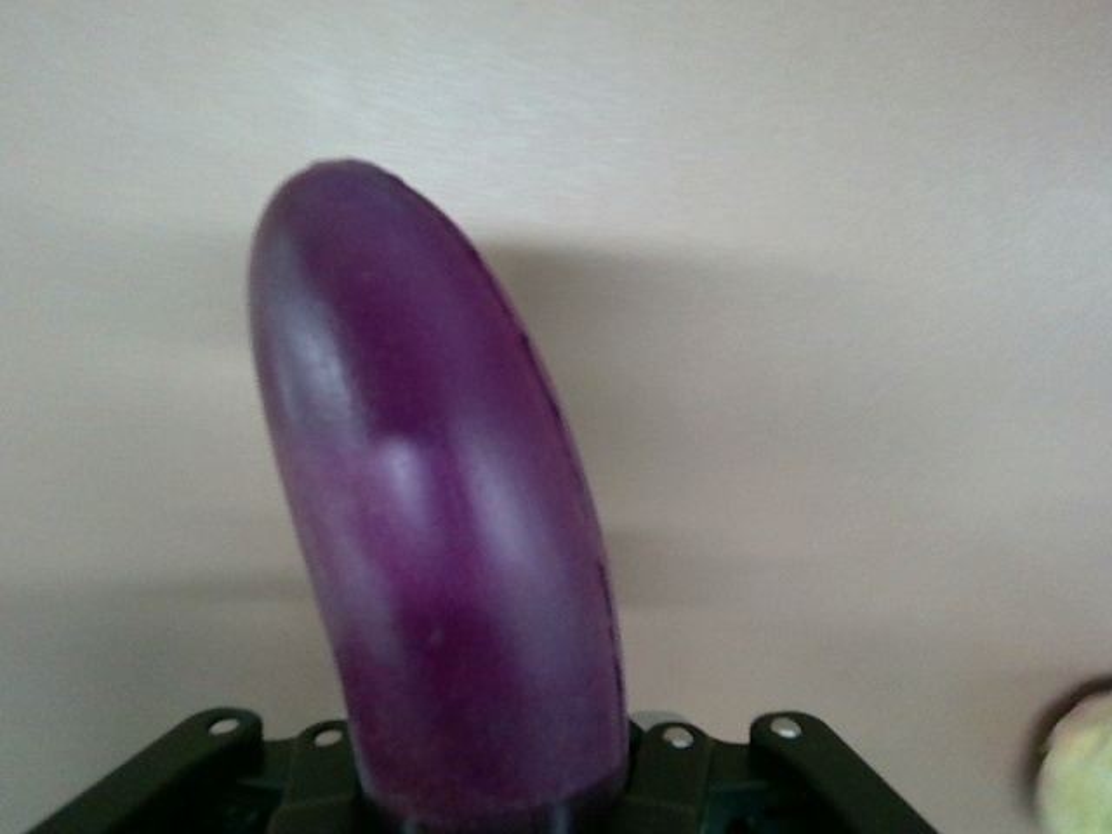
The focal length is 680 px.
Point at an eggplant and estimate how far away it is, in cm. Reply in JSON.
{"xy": [442, 508], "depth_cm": 7.7}
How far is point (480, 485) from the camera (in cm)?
7.8
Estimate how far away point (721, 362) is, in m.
0.211
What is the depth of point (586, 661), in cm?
8.9
